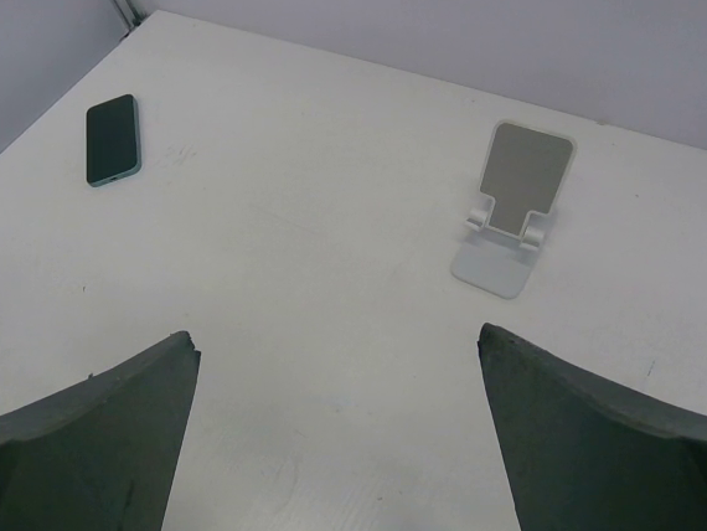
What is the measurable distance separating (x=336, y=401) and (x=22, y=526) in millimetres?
355

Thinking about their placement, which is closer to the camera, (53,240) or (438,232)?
(438,232)

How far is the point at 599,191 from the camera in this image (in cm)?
47.9

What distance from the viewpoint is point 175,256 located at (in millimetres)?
520

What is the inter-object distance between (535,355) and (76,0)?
905 mm

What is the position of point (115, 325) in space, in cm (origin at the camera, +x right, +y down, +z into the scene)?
(-24.4, 6.2, 48.7)

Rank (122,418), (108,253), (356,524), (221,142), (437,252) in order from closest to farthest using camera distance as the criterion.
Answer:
1. (122,418)
2. (356,524)
3. (437,252)
4. (108,253)
5. (221,142)

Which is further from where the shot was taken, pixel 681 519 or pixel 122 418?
pixel 122 418

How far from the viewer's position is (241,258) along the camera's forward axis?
0.505m

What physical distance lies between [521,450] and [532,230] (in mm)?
329

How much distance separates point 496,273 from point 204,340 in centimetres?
28.4

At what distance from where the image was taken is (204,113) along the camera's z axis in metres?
0.635

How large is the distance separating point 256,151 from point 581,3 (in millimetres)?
364

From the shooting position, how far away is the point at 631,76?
470 mm

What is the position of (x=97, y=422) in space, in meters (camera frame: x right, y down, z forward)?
(-0.048, 0.029, 0.087)

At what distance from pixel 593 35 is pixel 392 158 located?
0.723 ft

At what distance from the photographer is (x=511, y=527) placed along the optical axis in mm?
344

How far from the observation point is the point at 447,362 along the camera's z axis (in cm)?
41.4

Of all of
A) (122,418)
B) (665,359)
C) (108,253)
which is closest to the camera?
(122,418)

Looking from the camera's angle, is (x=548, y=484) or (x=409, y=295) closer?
(x=548, y=484)

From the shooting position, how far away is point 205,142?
0.606 m

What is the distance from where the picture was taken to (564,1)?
0.451 m

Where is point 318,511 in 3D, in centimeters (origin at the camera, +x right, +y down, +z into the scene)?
(-2.8, 19.2, 36.9)
